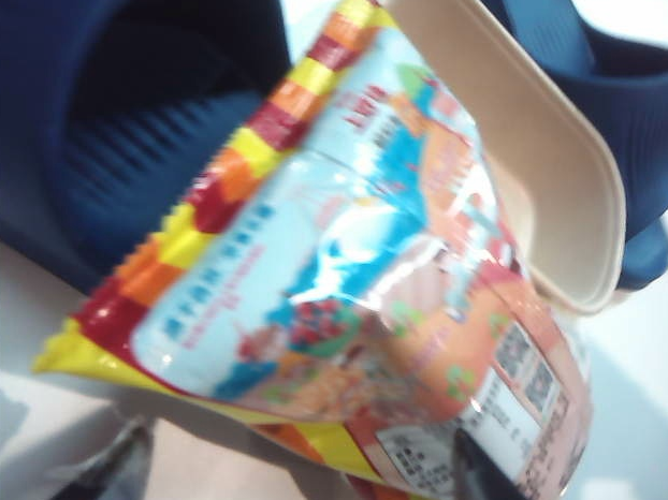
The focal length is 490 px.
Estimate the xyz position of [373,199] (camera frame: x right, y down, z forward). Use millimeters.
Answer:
(10, -13, 119)

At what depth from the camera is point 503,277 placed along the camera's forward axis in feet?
0.432

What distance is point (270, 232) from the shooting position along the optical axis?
0.109 metres

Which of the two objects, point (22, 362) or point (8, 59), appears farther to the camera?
point (22, 362)

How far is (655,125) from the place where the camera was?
0.922 feet

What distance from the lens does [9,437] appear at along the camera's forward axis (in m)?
0.145

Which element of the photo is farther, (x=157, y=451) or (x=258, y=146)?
(x=157, y=451)

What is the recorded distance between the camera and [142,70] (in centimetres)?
16.4

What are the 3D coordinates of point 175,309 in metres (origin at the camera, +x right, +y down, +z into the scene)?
(-0.032, 0.012, 0.099)

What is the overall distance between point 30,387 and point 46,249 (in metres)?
0.046

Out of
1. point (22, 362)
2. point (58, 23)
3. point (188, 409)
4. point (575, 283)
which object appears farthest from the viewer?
point (575, 283)

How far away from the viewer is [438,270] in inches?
4.73

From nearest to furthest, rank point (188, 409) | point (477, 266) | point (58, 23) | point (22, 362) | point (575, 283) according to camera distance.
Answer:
point (58, 23) < point (477, 266) < point (22, 362) < point (188, 409) < point (575, 283)

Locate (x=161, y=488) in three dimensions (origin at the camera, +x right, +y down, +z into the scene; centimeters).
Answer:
(-5.7, 8.0, 16.5)

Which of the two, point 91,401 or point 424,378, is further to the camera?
point 91,401

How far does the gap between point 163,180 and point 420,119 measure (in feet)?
0.277

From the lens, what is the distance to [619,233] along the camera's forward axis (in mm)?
273

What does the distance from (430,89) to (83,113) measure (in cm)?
10.8

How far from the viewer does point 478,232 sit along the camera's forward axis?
0.432ft

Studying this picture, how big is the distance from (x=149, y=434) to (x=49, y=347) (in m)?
0.084

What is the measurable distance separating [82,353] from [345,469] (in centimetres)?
8.5

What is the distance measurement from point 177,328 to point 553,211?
26.3 cm

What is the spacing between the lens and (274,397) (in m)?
0.111
